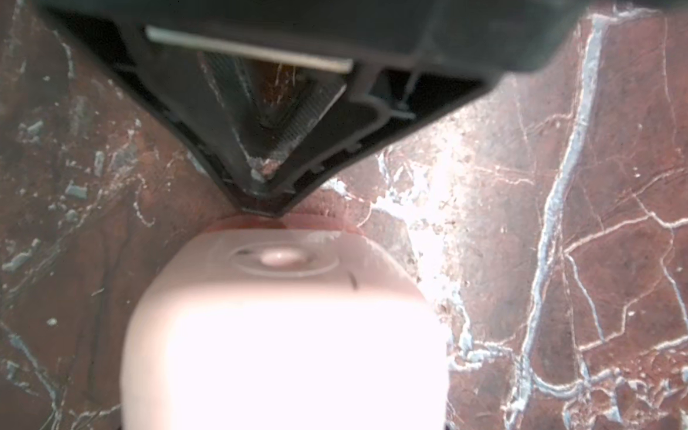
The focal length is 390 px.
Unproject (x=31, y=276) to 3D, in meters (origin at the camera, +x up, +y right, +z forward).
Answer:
(-0.020, -0.108, 0.123)

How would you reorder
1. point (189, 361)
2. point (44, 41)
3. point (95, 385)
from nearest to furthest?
point (189, 361) < point (44, 41) < point (95, 385)

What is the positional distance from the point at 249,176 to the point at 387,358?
0.056m

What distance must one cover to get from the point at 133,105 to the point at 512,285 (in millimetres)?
144

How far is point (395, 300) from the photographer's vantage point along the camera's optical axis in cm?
6.8

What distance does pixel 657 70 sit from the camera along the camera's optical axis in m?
0.151

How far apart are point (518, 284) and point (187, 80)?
132 millimetres

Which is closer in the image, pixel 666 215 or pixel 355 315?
pixel 355 315

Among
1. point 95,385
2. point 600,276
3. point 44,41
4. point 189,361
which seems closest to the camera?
point 189,361

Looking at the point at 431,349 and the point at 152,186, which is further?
the point at 152,186

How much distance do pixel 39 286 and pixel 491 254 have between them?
0.159m

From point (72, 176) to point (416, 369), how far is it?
0.121 m

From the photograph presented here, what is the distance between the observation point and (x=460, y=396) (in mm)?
158

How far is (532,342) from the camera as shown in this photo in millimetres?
159

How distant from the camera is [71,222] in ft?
0.402

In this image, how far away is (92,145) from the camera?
120mm

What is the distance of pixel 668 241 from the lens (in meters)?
0.162

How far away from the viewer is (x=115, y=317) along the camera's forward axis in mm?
130

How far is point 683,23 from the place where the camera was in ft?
0.492

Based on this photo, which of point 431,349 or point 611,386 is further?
point 611,386

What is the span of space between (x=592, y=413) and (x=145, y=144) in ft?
0.606

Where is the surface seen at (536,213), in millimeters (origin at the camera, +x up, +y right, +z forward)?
(1, 66, 152)

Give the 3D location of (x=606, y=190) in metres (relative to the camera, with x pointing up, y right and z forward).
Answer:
(0.009, 0.089, 0.155)
